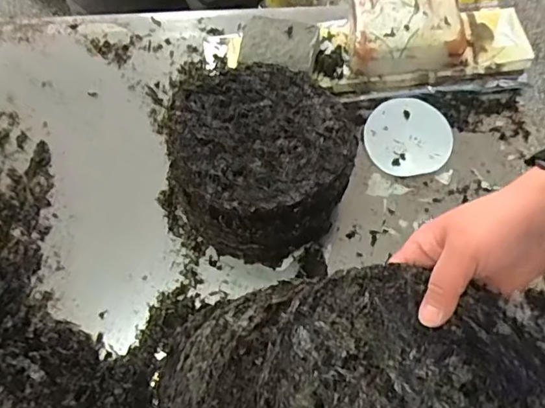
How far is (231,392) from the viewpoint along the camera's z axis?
369 mm

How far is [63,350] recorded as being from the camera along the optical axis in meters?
0.58

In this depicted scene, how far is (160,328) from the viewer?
0.61 metres

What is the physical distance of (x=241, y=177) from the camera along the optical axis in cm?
52.8

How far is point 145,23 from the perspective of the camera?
78.2cm

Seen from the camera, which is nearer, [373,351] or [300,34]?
[373,351]

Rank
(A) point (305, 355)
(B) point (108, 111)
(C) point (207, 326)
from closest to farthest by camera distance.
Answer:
1. (A) point (305, 355)
2. (C) point (207, 326)
3. (B) point (108, 111)

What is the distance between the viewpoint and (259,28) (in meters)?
0.68

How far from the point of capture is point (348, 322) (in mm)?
360

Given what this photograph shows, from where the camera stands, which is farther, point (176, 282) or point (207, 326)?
point (176, 282)

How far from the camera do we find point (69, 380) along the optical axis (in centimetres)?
56.9

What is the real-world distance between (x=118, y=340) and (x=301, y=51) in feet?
1.41

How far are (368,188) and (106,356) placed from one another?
1.278 feet

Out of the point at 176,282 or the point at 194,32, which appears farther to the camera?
the point at 194,32

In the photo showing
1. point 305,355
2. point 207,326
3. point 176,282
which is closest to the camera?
point 305,355

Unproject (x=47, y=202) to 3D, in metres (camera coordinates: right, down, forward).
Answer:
(-0.301, -0.002, 0.680)

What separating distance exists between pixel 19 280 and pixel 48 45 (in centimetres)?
36.1

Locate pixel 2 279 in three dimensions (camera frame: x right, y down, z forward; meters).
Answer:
(-0.334, 0.094, 0.631)

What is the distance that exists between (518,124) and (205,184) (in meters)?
0.46

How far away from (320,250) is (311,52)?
26.1cm

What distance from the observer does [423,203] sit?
2.195ft

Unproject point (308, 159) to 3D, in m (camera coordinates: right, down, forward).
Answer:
(0.038, -0.047, 0.543)

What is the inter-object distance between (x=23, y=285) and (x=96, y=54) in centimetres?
35.2
